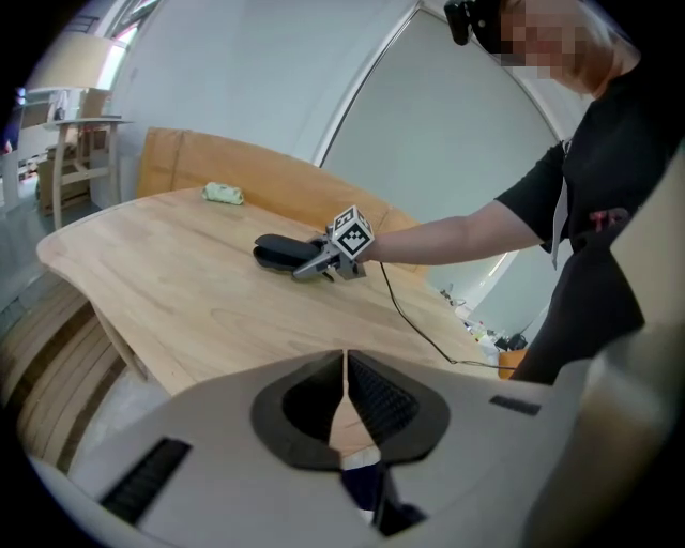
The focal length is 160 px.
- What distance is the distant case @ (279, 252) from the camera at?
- I'd say 13.7 inches.
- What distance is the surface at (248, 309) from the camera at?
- I'd say 10.4 inches.
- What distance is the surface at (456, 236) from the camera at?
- I'd say 11.5 inches.
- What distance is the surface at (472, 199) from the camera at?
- I'd say 35.2 inches.
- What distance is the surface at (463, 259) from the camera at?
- I'd say 12.1 inches.
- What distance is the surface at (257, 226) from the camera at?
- I'd say 20.6 inches.
